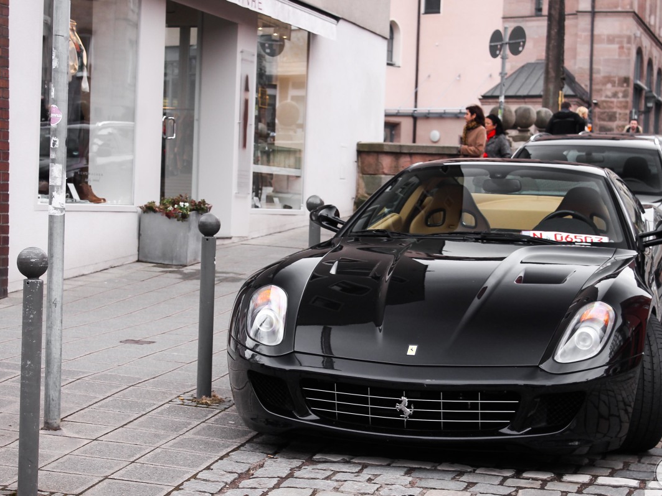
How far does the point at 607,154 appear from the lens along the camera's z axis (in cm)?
1010

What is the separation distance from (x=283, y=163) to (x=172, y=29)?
272cm

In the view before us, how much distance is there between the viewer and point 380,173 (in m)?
16.9

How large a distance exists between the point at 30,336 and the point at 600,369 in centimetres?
234

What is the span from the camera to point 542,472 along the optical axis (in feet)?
14.6

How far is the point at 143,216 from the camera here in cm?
1098

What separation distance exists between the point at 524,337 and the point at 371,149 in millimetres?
12736

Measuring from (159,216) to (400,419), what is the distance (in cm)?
699

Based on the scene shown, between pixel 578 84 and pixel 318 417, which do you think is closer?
pixel 318 417

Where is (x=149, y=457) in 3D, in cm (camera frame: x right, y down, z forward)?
(-81, 94, 455)

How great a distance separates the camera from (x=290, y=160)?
14.8m

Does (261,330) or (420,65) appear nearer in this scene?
(261,330)

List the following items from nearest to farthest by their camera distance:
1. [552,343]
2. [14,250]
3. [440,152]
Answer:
[552,343] → [14,250] → [440,152]

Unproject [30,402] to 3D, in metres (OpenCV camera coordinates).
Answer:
(-1.15, 0.60, 3.92)

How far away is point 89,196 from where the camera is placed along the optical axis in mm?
10497

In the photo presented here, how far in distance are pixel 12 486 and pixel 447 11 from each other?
134 feet

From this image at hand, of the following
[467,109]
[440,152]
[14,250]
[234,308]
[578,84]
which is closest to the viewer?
[234,308]

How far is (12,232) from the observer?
8939 millimetres

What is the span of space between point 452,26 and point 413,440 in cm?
4024

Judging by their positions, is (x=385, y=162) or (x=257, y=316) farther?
(x=385, y=162)

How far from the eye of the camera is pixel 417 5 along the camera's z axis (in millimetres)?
43600

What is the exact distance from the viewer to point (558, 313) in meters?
4.47

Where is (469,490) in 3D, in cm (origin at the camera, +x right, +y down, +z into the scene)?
(57, 99, 414)
